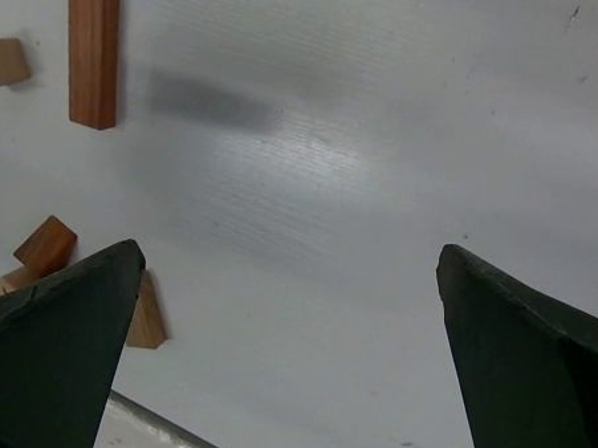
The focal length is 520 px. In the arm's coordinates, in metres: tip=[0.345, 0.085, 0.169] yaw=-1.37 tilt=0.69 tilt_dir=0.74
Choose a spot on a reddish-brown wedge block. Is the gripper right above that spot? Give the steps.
Reddish-brown wedge block: at (93, 11)
Where the gripper would land: (411, 144)
Gap right in the picture ≈ -0.202 m
Gap up in the picture ≈ 0.073 m
Picture right, in the arm's axes = (cos(yaw), sin(yaw)) = (cos(-1.37), sin(-1.37)) = (0.199, -0.980)
Picture up, in the arm's axes = (-sin(yaw), cos(yaw)) = (0.980, 0.199)
Move = gap right * picture right + gap up * picture up = -0.202 * (0.199, -0.980) + 0.073 * (0.980, 0.199) = (0.031, 0.212) m
Goal = tip + move = (0.345, 0.085) + (0.031, 0.212) = (0.376, 0.297) m
Distance to move = sqrt(0.031^2 + 0.212^2) = 0.214 m
Lined up (within 0.02 m)? 0.214 >= 0.02, so no
